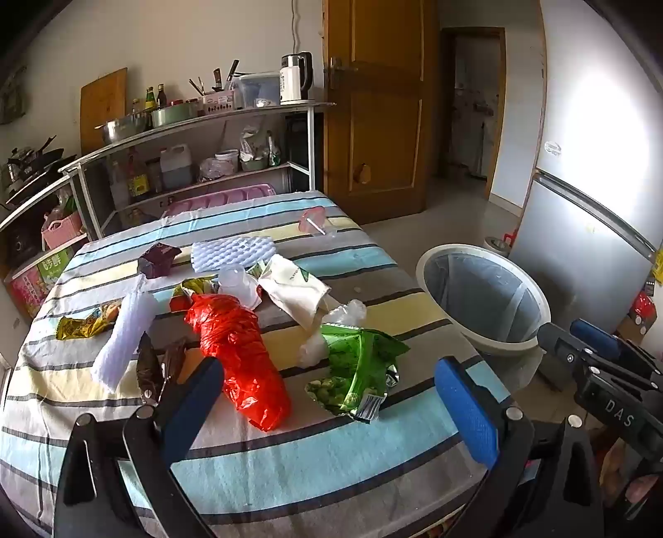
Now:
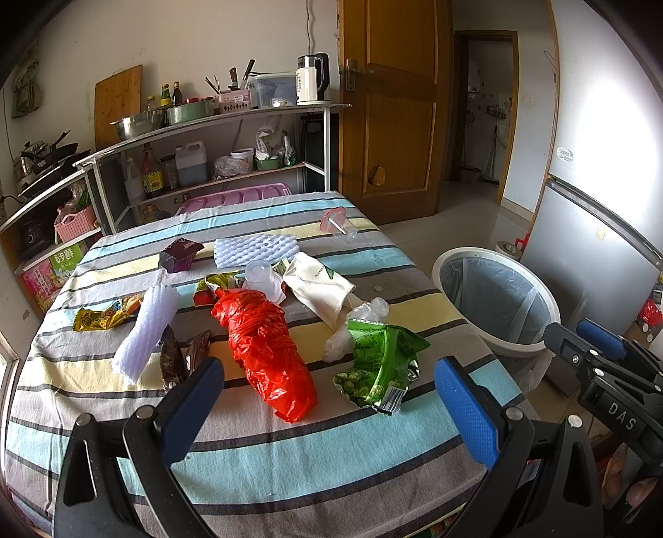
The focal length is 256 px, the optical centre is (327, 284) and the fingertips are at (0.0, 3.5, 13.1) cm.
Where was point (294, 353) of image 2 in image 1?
[266, 360]
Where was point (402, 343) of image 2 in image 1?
[379, 348]
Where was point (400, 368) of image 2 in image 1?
[377, 374]
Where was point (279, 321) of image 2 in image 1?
[251, 327]
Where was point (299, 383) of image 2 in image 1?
[271, 392]
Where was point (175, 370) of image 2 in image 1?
[152, 378]
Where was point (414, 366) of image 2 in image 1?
[393, 371]
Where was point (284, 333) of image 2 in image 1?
[255, 339]
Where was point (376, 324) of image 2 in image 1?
[351, 328]
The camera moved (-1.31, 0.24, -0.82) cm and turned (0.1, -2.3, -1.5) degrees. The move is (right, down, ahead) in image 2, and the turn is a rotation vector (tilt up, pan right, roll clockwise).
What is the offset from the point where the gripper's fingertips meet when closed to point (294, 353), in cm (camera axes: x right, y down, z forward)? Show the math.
Same point in image 1: (266, 360)
Lens distortion: too large to triangulate
Estimated depth: about 17.2 cm
Right of the camera: about -2.3 cm
Down from the camera: about 4.8 cm
From the fingertips = (right, down, depth) - fingertips = (-2.3, 4.8, 17.2) - (0.0, 3.5, 13.1) = (-2.3, 1.3, 4.1) cm
Is that point where the fingertips would close? no
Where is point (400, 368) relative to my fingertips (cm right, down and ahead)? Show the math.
Same point in image 1: (377, 374)
Lens distortion: too large to triangulate
Estimated depth: about 16.7 cm
Right of the camera: about 5.1 cm
Down from the camera: about 5.9 cm
From the fingertips = (right, down, depth) - fingertips = (5.1, 5.9, 16.7) - (0.0, 3.5, 13.1) = (5.1, 2.4, 3.6) cm
Is that point where the fingertips would close? no
